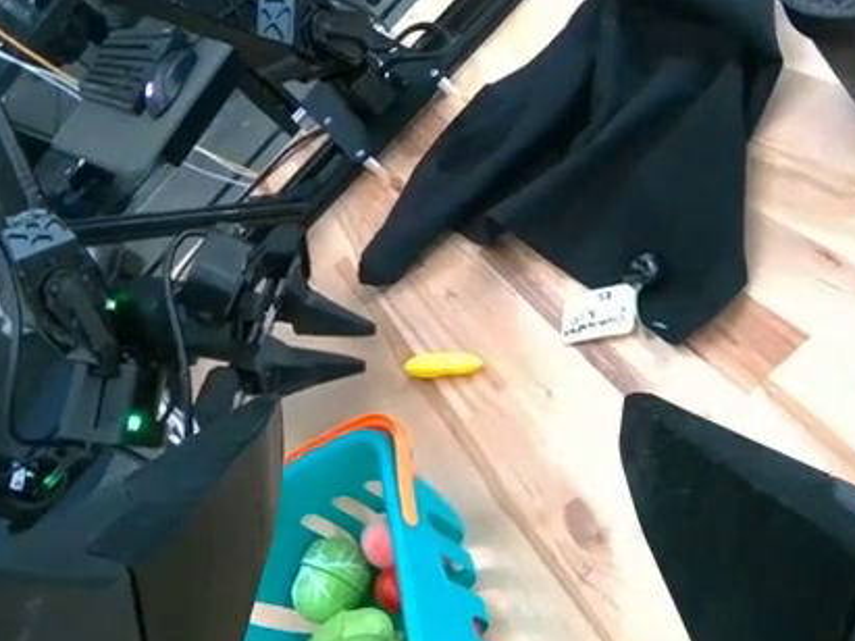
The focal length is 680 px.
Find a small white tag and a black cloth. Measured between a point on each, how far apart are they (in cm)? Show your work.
Small white tag: pixel (602, 309), depth ≈ 42.8 cm
Black cloth: pixel (587, 159), depth ≈ 45.7 cm
Difference in the image plane ≈ 10.2 cm
Depth difference = 45.7 - 42.8 = 2.9 cm
Straight-line distance = √(difference in the image plane² + depth difference²) = √(10.2² + 2.9²) = 10.6 cm
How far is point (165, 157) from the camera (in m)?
1.036
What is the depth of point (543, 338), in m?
0.451
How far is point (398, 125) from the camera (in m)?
0.686
